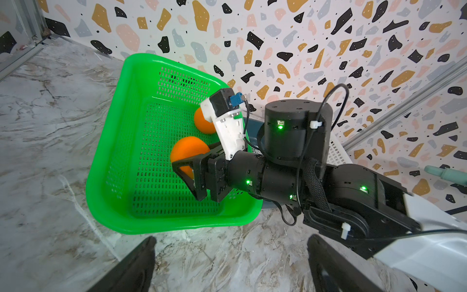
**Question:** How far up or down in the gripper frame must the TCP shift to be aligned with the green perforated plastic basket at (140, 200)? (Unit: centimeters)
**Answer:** Go 11.7 cm down.

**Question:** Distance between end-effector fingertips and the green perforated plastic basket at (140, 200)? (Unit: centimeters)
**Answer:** It's 25.8 cm.

